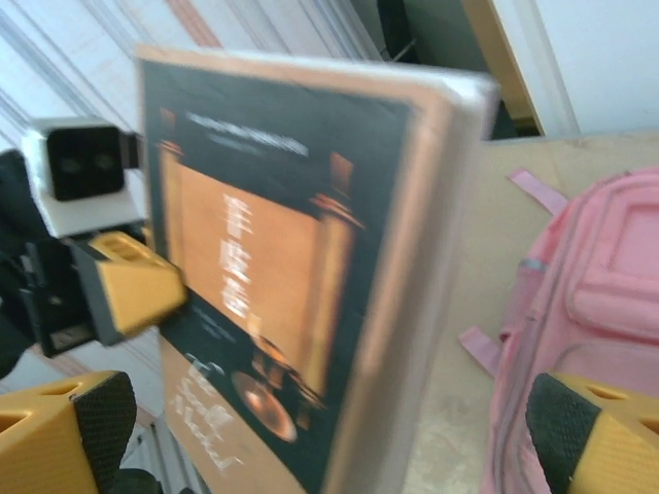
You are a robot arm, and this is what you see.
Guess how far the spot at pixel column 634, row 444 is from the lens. approx. 6.3 centimeters
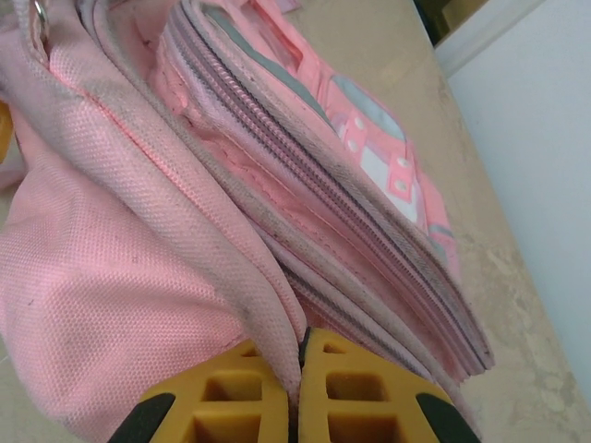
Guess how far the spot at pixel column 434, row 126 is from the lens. approx. 51.2 centimeters
